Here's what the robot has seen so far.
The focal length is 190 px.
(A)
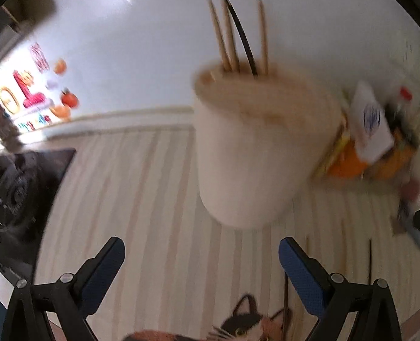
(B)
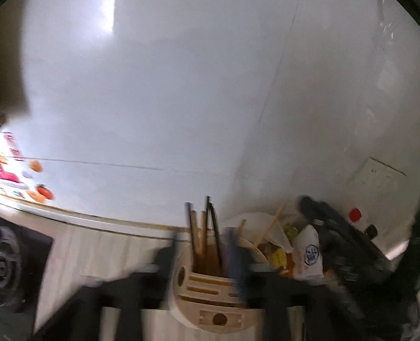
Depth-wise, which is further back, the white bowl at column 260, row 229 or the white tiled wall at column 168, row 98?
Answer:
white bowl
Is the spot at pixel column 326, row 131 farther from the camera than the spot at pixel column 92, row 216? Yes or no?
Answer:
No
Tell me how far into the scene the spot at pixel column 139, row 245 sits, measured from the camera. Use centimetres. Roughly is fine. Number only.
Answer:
37
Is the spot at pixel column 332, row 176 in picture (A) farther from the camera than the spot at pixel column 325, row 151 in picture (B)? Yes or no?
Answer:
Yes
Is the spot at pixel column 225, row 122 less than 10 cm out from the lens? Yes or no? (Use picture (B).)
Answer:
No
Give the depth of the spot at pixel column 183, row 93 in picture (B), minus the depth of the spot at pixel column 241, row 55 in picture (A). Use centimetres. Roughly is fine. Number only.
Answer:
-7
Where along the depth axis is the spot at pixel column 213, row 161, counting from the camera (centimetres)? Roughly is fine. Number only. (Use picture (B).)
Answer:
25
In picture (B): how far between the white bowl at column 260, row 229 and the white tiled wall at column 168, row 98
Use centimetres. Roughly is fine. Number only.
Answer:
25
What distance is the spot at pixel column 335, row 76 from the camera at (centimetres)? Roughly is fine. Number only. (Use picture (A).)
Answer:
23
